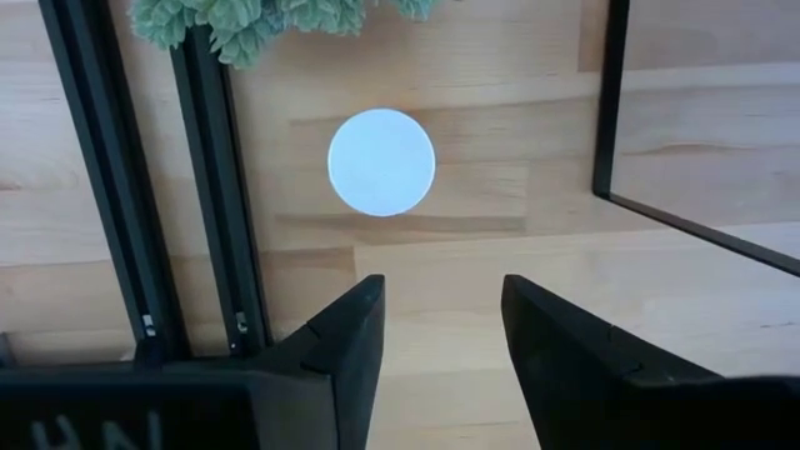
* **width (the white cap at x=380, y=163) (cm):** 4.5
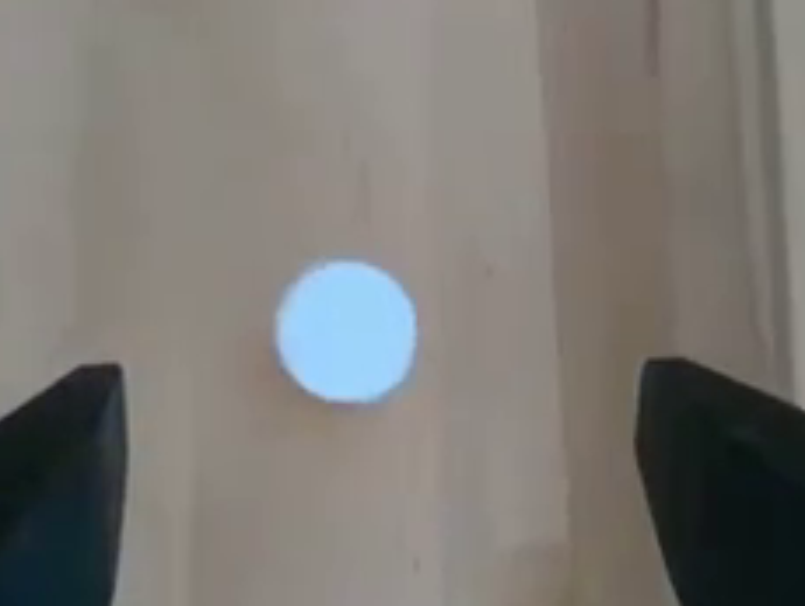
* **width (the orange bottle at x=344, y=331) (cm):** 4.5
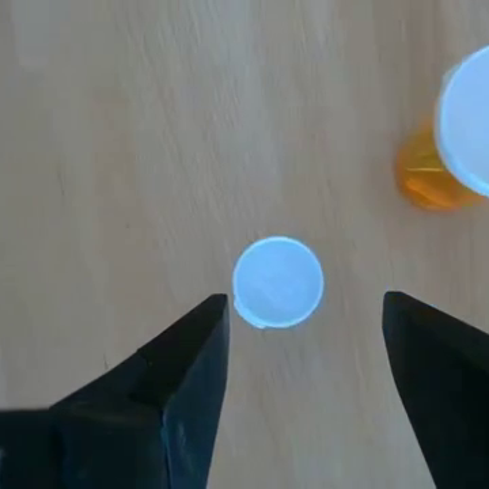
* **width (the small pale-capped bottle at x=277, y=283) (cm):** 2.5
